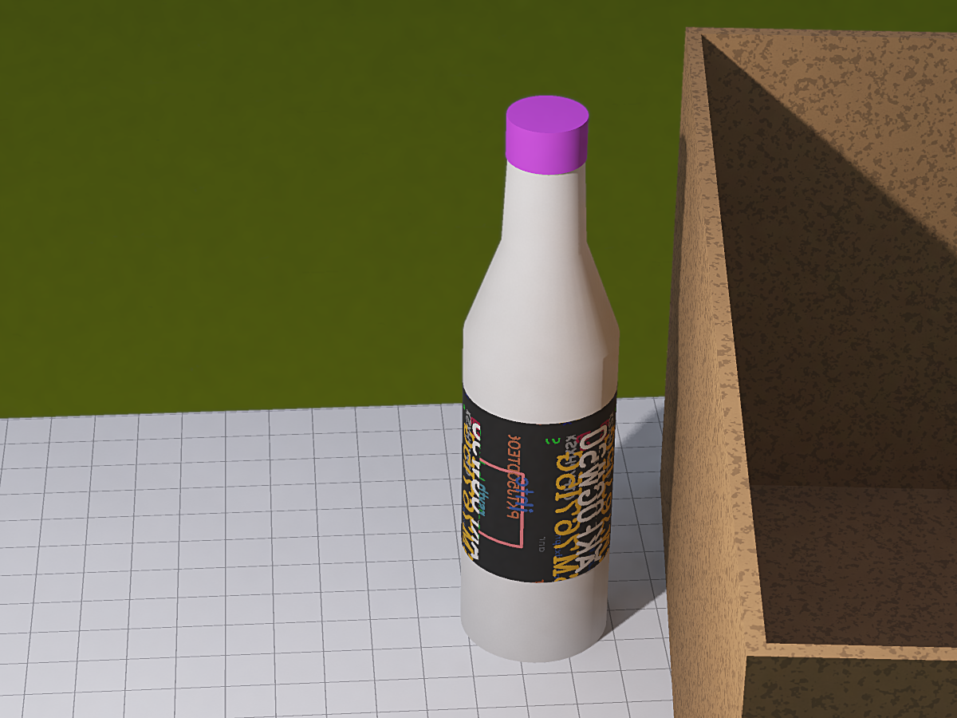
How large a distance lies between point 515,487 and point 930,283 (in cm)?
21.2

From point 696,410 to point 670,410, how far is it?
16.3 centimetres

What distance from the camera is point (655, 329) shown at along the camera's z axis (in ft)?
9.624

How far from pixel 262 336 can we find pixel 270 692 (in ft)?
6.068

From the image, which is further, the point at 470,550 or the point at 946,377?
the point at 946,377

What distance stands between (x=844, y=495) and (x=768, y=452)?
39 mm

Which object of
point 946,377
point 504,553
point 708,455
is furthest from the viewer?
point 946,377

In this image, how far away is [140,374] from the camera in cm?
284.5

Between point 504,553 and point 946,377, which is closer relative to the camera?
point 504,553

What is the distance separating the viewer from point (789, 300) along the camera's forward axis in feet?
3.752

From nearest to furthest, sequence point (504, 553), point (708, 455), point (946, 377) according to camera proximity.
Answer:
point (708, 455), point (504, 553), point (946, 377)

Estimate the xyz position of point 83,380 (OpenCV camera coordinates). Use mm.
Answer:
(-411, 23, 2833)

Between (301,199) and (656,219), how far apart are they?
0.413 m

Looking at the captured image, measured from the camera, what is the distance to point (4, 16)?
3578mm

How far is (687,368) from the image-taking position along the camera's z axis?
1030mm

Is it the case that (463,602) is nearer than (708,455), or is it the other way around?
(708,455)

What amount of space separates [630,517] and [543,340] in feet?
0.602

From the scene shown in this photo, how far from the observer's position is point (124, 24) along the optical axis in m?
3.562

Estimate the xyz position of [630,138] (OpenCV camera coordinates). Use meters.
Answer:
(0.185, -0.268, 3.306)

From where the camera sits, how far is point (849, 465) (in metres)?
1.188

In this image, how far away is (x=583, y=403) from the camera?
1031 millimetres

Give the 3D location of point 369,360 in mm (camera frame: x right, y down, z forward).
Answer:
(-115, 1, 2874)

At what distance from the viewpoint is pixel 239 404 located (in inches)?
110.21
